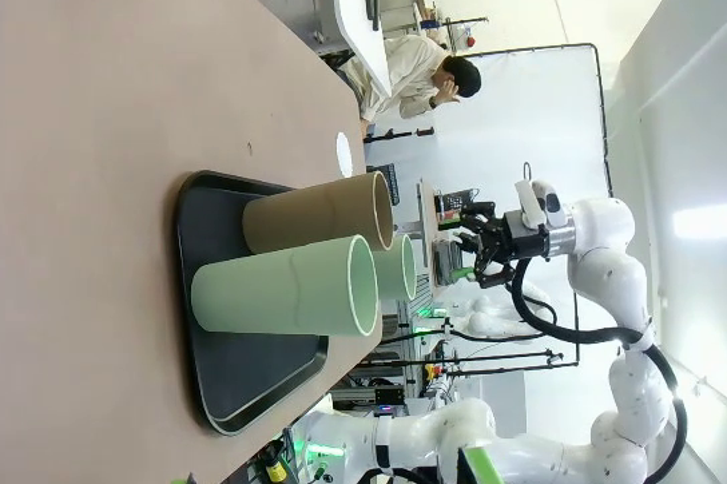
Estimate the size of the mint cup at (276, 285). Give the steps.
Actual span ≈ 17.2 cm
Opposite edges: (191, 285), (376, 285)
Span in the image = 376 - 191 = 185 px
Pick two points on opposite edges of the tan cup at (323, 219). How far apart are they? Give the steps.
Actual span ≈ 16.9 cm
Opposite edges: (243, 233), (390, 209)
Span in the image = √((390 - 243)² + (233 - 209)²) = 149 px
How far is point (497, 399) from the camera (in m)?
2.50
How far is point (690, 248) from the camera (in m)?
2.63
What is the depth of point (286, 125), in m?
0.69
